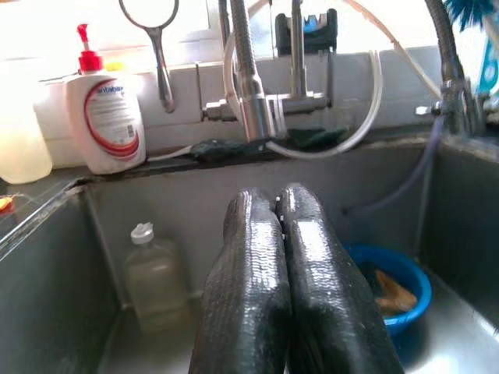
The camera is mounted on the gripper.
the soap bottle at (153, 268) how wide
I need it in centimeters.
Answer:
7.7 centimeters.
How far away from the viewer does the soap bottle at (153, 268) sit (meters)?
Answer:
0.430 meters.
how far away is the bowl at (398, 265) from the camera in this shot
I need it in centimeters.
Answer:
46.8 centimeters.
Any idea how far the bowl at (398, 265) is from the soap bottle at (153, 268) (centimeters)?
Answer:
36.1 centimeters.
